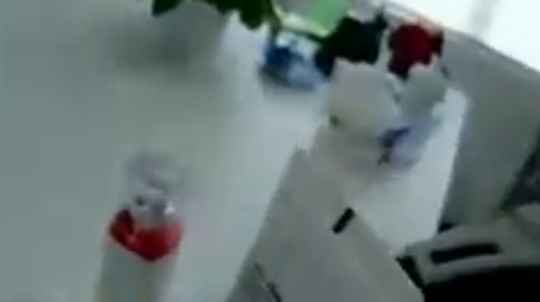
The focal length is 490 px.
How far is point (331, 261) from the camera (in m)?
0.10
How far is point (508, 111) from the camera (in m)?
1.99
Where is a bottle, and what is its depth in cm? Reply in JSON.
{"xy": [141, 240], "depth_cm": 27.8}
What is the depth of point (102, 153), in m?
0.58
